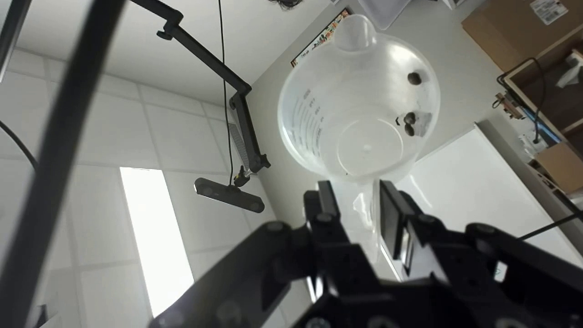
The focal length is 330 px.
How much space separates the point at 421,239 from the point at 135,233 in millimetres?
2412

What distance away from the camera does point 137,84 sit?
10.028 feet

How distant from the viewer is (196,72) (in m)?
3.255

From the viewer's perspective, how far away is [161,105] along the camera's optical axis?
10.254 feet

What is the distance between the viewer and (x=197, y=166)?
3.028 m

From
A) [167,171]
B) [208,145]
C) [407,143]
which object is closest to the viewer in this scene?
[407,143]

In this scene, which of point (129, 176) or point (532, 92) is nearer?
point (532, 92)

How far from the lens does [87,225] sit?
6.657 feet

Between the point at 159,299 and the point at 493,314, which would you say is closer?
the point at 493,314

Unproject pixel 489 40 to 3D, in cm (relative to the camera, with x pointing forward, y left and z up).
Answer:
(193.0, -114.5, 71.4)

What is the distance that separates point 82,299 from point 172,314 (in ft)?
7.073

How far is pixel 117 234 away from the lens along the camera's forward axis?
2128 millimetres

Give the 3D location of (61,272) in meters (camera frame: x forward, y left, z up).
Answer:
(1.806, 1.237, -0.585)

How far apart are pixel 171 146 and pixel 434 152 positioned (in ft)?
6.989

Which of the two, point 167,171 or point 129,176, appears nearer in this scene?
point 129,176

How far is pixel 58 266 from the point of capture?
1814 mm

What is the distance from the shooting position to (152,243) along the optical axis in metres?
2.270

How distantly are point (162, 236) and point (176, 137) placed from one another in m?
1.018

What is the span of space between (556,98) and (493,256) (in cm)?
203.2

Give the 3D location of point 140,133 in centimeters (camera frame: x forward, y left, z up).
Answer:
(277.1, 124.3, 25.5)

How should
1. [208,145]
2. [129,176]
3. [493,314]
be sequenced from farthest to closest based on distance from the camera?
[208,145] → [129,176] → [493,314]

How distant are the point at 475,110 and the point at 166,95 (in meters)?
2.650

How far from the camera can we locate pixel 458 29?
2.205 metres
